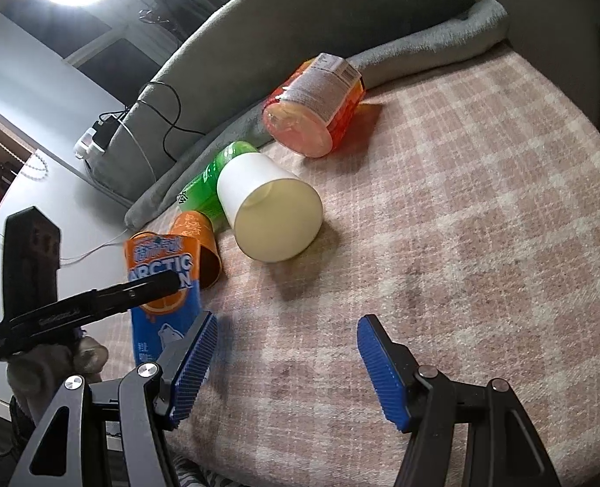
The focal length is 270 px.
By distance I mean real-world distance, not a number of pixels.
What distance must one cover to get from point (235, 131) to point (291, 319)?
0.30 m

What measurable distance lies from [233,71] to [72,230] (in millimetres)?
544

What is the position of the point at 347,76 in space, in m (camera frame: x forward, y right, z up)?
(0.233, 0.050, 0.170)

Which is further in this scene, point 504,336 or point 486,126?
point 486,126

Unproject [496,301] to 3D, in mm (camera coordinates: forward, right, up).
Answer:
(116, 109, -31)

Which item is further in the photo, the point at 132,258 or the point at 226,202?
the point at 226,202

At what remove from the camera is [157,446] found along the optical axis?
0.04 m

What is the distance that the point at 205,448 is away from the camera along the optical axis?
17.6 centimetres

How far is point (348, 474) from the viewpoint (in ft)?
0.37

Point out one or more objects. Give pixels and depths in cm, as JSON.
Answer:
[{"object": "checked cloth", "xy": [457, 235], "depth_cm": 14.9}]

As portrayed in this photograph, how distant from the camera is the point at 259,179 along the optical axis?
0.616ft

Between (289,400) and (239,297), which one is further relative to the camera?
(239,297)

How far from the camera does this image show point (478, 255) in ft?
0.44

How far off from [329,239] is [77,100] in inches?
34.03

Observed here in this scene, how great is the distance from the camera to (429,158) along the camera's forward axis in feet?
0.63

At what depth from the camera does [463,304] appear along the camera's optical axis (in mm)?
128

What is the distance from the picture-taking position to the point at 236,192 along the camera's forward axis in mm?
199

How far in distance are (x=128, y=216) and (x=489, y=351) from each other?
2.289 ft
